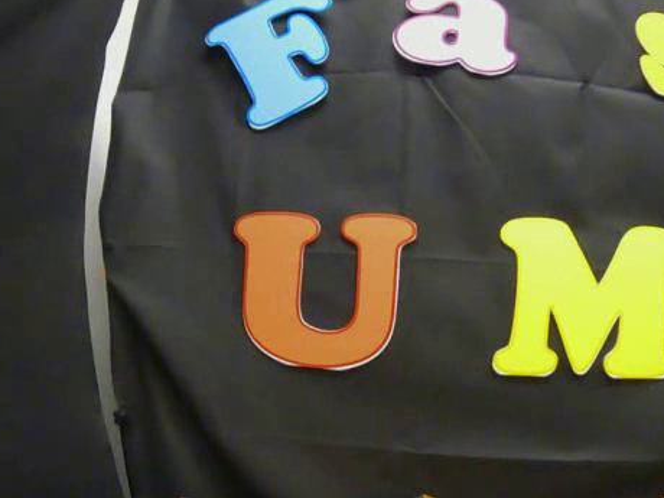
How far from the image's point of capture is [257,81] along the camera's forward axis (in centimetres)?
82.9

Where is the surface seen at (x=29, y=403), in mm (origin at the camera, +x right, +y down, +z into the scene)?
(-549, 297, 656)

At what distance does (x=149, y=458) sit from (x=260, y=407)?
1.049 ft

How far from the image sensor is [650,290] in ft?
2.103

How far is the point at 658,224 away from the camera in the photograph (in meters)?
0.646

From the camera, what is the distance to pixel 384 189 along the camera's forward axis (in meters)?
0.772

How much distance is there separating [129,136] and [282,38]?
0.373 meters

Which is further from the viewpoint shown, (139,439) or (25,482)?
(139,439)

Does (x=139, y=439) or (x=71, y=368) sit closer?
(x=71, y=368)

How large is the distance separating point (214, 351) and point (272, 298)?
0.511 ft

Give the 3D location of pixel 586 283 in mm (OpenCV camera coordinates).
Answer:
(417, 52, 670)

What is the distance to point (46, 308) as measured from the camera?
2.348 feet

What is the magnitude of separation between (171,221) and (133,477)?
628 millimetres

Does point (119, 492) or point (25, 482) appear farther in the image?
point (119, 492)

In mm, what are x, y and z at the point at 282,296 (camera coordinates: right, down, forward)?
(-86, 92, 784)

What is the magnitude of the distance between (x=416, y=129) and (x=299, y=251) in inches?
12.44

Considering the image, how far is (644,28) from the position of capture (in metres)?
0.647

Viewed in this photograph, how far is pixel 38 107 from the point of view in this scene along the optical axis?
0.693 metres

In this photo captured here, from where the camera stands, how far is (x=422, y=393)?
708mm

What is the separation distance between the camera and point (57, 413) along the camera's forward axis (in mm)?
702

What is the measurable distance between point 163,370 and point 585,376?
76.4 cm
